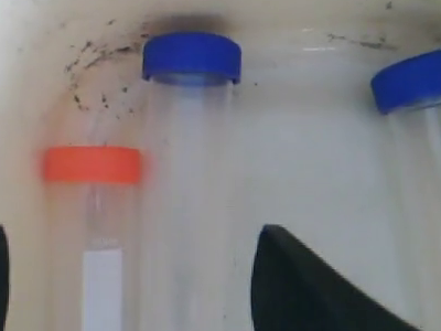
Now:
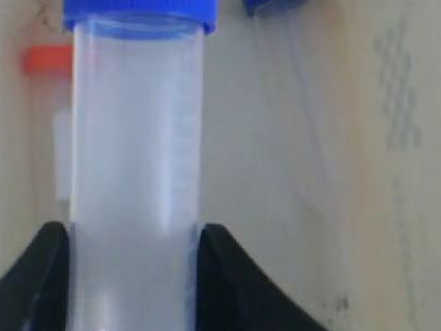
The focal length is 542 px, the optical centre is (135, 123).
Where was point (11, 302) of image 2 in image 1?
on the gripper
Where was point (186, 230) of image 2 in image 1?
moved
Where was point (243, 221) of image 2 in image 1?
out of view
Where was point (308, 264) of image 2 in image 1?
out of view
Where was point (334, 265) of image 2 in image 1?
out of view
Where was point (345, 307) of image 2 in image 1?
out of view
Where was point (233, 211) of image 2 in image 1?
out of view
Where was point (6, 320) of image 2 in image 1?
on the gripper
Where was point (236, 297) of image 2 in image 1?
on the gripper
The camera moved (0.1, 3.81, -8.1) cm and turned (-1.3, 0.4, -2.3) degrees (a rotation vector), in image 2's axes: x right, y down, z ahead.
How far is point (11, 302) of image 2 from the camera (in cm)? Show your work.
In image 1: it moves with the camera, so can't triangulate
Depth ≈ 8.4 cm
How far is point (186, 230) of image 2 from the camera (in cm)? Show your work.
In image 1: it moved, so can't triangulate
Depth ≈ 12.1 cm
